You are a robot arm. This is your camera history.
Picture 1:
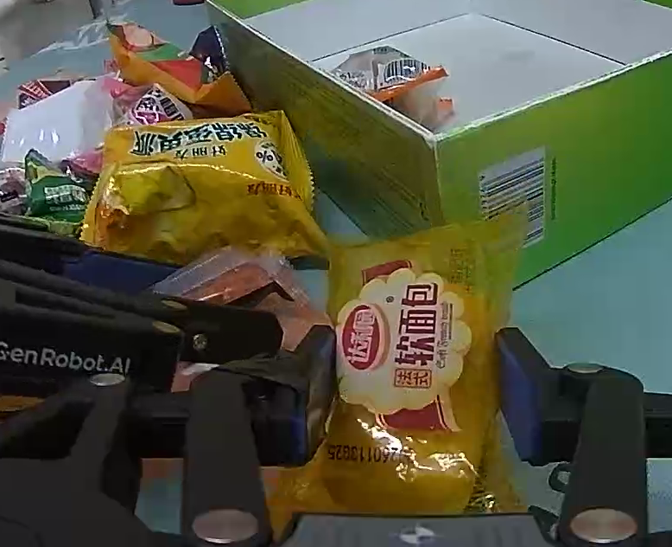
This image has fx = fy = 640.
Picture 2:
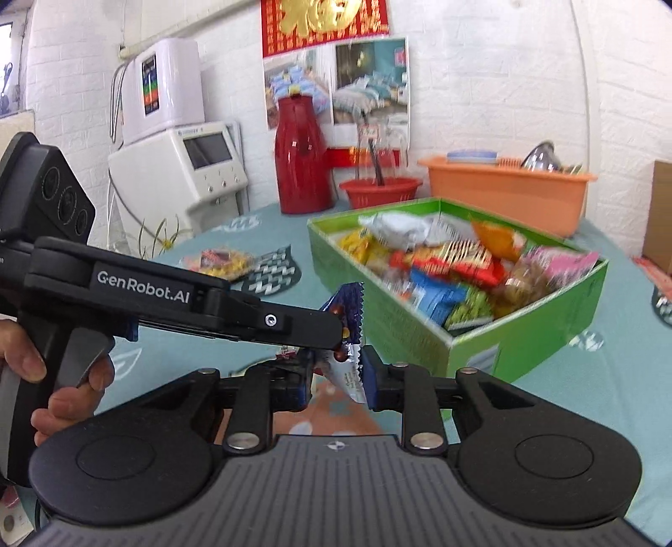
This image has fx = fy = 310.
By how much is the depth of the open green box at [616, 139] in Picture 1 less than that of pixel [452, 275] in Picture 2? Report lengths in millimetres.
38 millimetres
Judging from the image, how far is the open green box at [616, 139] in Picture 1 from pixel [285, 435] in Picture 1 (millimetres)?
165 millimetres
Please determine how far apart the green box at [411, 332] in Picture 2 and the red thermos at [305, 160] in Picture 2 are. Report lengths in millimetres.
593 millimetres
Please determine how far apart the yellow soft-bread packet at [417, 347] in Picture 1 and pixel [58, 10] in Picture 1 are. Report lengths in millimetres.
887 millimetres
